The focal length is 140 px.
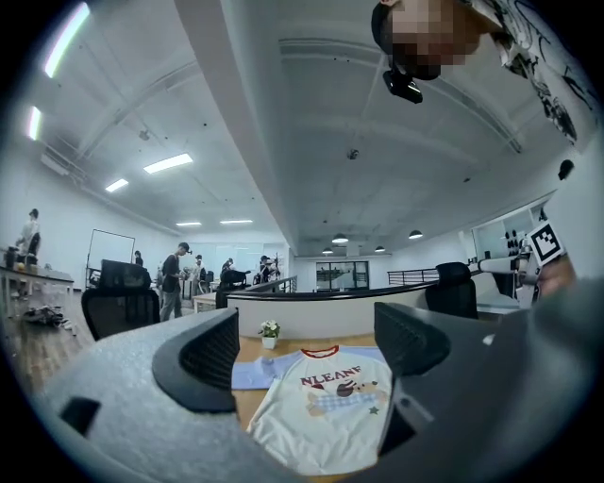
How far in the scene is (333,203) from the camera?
470.8 centimetres

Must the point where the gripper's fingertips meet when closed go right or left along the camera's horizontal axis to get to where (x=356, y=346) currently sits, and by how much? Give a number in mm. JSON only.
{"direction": "right", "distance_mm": 251}

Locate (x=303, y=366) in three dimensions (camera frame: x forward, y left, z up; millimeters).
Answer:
(468, 16, -532)

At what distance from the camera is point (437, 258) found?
4462 millimetres

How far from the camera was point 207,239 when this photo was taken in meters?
5.305

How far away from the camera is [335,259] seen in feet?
21.291

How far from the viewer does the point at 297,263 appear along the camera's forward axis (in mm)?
6438

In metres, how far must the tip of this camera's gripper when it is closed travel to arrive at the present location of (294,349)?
0.745

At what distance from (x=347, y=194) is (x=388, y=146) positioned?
6.375 ft

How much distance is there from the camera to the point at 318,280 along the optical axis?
6.227 meters

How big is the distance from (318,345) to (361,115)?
312.4cm

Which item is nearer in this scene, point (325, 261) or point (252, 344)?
point (252, 344)

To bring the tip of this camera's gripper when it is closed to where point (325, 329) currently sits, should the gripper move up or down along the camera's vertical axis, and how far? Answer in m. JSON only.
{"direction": "down", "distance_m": 0.507}

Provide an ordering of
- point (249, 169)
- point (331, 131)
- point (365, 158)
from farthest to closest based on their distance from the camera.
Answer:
1. point (365, 158)
2. point (331, 131)
3. point (249, 169)

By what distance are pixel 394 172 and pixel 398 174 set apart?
0.188 meters

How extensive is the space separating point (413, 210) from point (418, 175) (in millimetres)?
2339

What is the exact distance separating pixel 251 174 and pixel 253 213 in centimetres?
451.7

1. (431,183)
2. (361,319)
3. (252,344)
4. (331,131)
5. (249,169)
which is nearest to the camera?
(252,344)

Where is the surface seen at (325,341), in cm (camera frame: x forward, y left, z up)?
(72.3, -10.5, -60.6)

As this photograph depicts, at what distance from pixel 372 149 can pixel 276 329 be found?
11.379 ft

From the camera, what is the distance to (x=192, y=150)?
2.371m

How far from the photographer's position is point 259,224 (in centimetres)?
564.8

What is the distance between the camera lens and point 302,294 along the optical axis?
2.964 ft

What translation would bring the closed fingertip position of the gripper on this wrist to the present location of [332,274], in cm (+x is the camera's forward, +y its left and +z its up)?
(620.1, -115.3, -164.0)

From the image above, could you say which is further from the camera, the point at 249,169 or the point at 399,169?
the point at 399,169

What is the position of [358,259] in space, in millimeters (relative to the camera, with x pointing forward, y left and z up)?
(6554, -2441, -1053)

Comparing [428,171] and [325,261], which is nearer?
[428,171]
